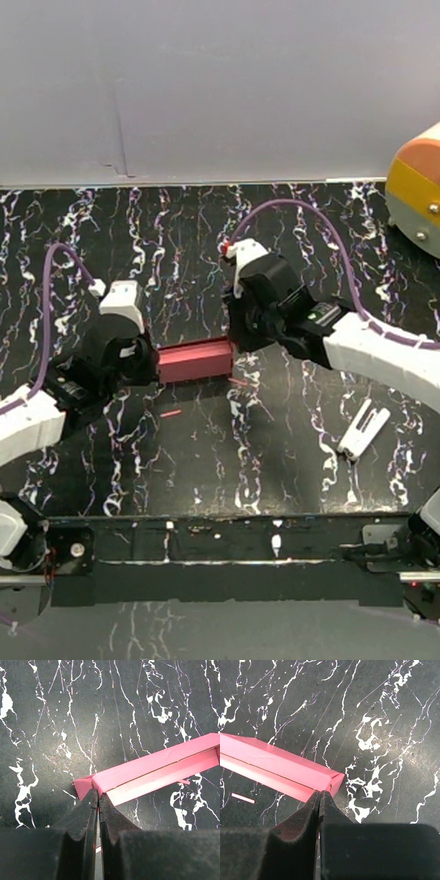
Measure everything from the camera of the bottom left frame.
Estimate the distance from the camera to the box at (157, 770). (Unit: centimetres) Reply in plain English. The depth is 17.0cm.
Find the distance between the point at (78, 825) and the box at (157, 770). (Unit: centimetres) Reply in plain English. Somewhere around 10.6cm.
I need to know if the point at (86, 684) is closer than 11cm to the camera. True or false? false
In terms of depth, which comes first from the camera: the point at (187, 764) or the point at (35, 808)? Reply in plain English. It's the point at (187, 764).
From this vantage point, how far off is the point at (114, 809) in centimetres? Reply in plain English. I'd estimate 10.6cm.
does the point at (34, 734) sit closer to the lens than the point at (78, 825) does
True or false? false
